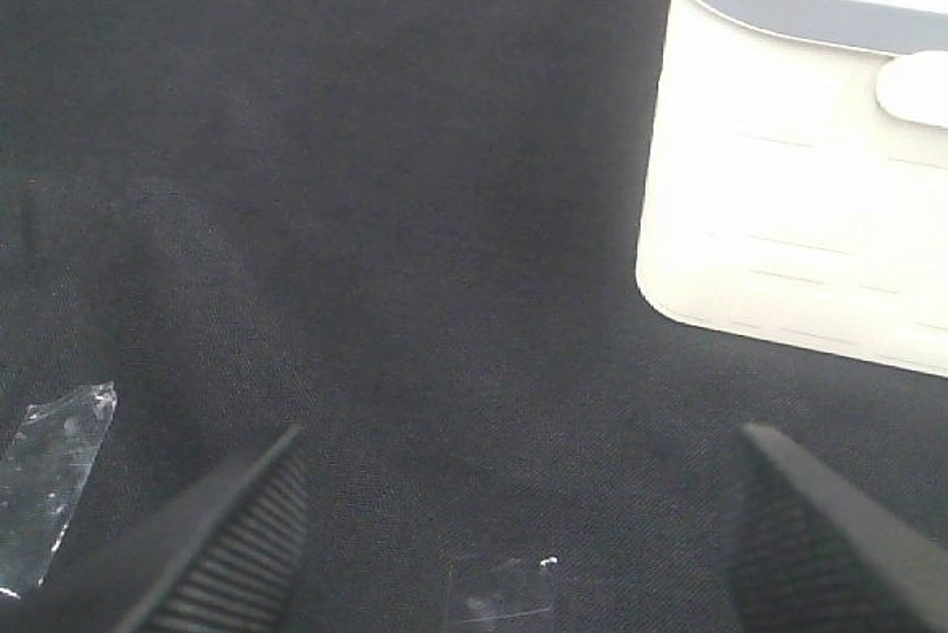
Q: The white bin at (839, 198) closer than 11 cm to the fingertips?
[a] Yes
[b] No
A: [b]
